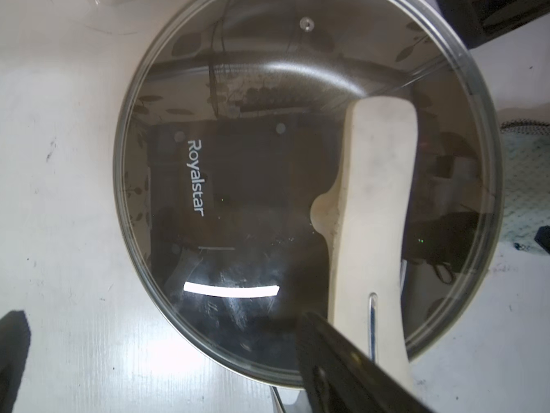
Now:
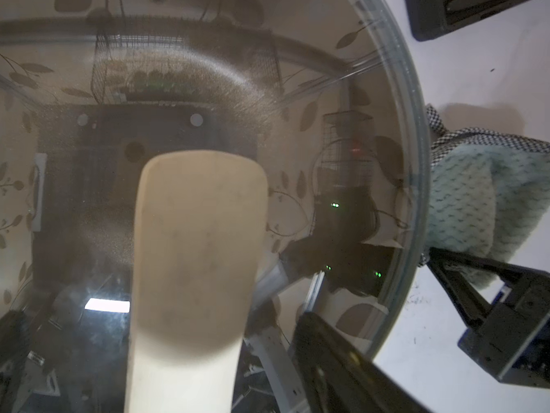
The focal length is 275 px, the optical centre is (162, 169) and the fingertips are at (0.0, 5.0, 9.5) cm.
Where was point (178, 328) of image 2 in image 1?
[373, 195]
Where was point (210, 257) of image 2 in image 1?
[391, 150]
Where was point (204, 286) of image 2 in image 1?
[389, 167]
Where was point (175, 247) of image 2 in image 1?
[372, 145]
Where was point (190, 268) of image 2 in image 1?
[381, 157]
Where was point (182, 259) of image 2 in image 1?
[376, 152]
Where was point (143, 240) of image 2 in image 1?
[353, 145]
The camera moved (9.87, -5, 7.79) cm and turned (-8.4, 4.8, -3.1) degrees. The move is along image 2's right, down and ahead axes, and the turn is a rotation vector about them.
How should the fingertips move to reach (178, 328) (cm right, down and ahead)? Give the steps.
Match in image 1: (373, 195)
Lens distortion: small
Corrected for the turn = (373, 195) rotated by (8.4, -4.8, 3.1) degrees = (337, 164)
Parallax in y = 164 − 328 = -164 px
Pixels from centre = 164 − 169 = -5 px
Depth = (focal length × move down − pixels from centre × move ahead) ÷ parallax = (275 × (-5) − (-5) × 7.79) ÷ (-164) = (-1375 − (-38.95)) ÷ (-164) = -1336.05 ÷ (-164) = 8.1 cm
Right of the camera ≈ 0.5 cm
Down from the camera ≈ 4.4 cm
Offset = (right, down, depth) − fingertips = (0.5, 4.4, 8.1) − (0.0, 5.0, 9.5) = (0.5, -0.6, -1.4) cm
Between the fingers? maybe
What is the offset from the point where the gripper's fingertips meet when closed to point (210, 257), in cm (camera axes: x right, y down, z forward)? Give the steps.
Match in image 1: (391, 150)
Lens distortion: small
Corrected for the turn = (391, 150) rotated by (8.4, -4.8, 3.1) degrees = (360, 123)
Parallax in x = 360 − 210 = 150 px
Pixels from centre = 360 − 162 = 198 px
Depth = (focal length × move right − pixels from centre × move ahead) ÷ parallax = (275 × 9.87 − 198 × 7.79) ÷ 150 = (2714.25 − 1542.42) ÷ 150 = 1171.83 ÷ 150 = 7.8 cm
Right of the camera ≈ 1.4 cm
Down from the camera ≈ 2.3 cm
Offset = (right, down, depth) − fingertips = (1.4, 2.3, 7.8) − (0.0, 5.0, 9.5) = (1.4, -2.7, -1.7) cm
Between the fingers? no
